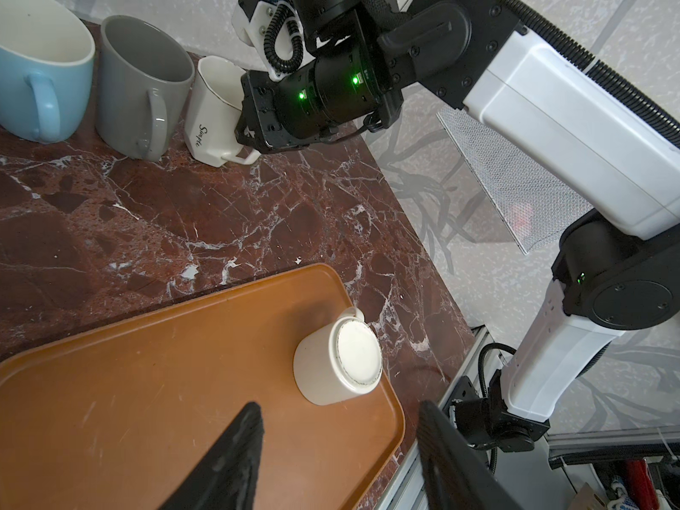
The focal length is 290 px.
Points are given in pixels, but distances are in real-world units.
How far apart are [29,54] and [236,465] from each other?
1.333ft

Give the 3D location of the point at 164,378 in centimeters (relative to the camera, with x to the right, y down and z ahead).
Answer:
(-16.7, 10.9, 27.2)

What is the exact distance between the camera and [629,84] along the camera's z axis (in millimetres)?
191

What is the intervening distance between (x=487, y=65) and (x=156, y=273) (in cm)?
34.9

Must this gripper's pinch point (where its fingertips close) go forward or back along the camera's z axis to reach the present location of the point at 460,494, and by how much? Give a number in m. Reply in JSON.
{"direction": "back", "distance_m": 0.032}

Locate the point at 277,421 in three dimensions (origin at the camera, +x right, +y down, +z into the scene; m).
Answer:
(-0.069, 0.174, 0.320)

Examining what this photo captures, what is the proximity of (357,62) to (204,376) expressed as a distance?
0.306 metres

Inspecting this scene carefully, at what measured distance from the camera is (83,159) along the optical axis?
31.2 cm

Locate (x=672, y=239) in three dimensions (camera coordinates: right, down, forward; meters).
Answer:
(0.247, -0.011, 0.211)

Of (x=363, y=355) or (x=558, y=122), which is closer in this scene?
(x=558, y=122)

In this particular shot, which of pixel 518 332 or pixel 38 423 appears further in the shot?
pixel 518 332

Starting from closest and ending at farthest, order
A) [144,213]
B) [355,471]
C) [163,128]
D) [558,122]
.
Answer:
[558,122] < [163,128] < [144,213] < [355,471]

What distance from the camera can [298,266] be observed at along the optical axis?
1.456ft

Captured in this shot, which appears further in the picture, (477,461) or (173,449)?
(173,449)

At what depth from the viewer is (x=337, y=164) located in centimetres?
64.4

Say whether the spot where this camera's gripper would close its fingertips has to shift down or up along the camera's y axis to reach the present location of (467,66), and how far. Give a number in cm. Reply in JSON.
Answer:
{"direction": "up", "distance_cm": 17.2}

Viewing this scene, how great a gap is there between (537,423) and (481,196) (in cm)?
47.4

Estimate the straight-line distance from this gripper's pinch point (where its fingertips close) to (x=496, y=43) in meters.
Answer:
0.226

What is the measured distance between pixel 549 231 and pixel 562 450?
0.477m

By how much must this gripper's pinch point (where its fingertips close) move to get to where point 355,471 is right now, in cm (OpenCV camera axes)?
(2.1, 19.8, 25.8)

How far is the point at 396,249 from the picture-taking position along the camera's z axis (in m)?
0.645

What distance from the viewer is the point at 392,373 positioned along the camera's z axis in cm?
46.9

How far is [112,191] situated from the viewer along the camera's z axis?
31.8 centimetres

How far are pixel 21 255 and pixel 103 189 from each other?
95mm

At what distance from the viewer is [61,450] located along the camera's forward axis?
21.3 cm

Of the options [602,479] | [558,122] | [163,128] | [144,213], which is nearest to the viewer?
[558,122]

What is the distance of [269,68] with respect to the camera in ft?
0.894
